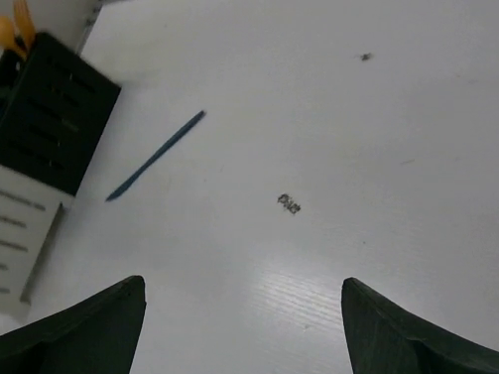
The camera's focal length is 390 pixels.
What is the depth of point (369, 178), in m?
0.35
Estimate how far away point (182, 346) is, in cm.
40.0
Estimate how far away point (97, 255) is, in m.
0.52
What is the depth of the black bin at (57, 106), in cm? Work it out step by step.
Real size ≈ 18.3 cm
Edges: (17, 170), (70, 49)
Size in the image = √((70 - 17)² + (170 - 49)²) = 132 px
Depth = focal length × real size / size in the image = 390 × 18.3 / 132 = 54.1 cm
